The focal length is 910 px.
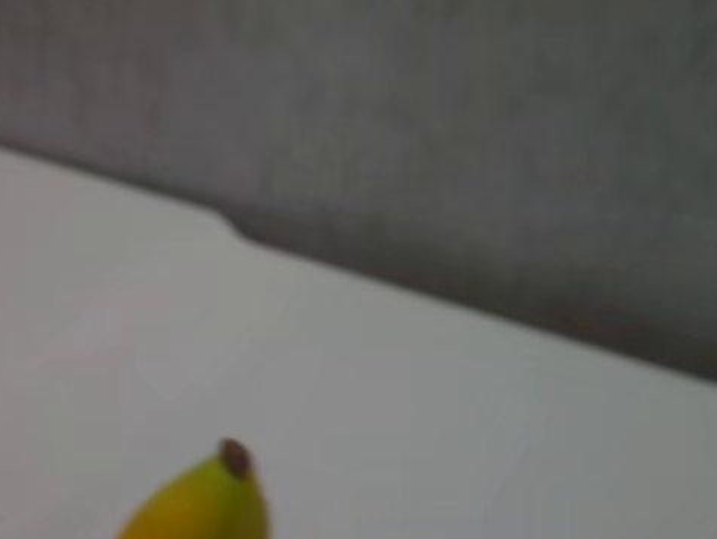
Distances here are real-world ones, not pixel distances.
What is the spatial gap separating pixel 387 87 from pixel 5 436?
0.284m

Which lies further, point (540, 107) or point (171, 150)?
point (171, 150)

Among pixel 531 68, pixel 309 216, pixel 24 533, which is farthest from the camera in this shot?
pixel 309 216

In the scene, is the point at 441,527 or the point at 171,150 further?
the point at 171,150

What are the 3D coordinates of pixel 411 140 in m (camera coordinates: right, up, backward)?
(0.032, 0.079, -0.553)

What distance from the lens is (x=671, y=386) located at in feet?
1.591

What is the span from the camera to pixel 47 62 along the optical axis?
67.3 cm

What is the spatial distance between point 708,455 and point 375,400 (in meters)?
0.164

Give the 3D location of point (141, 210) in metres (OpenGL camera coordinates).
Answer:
(-0.153, 0.041, -0.648)

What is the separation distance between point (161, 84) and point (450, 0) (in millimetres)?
231

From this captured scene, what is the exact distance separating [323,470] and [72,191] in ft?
1.149

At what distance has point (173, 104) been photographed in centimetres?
63.5

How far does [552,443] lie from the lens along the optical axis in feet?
1.451

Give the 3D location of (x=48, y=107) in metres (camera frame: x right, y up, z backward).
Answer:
(-0.234, 0.123, -0.699)

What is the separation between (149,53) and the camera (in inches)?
24.44

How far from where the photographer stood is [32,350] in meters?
0.499

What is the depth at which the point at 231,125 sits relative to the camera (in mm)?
619

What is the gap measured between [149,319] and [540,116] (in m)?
0.251

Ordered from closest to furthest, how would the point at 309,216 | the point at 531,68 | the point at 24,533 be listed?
1. the point at 24,533
2. the point at 531,68
3. the point at 309,216

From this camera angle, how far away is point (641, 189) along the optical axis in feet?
1.638

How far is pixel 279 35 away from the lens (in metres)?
0.561

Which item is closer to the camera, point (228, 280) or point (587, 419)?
point (587, 419)

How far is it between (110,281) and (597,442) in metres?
0.306
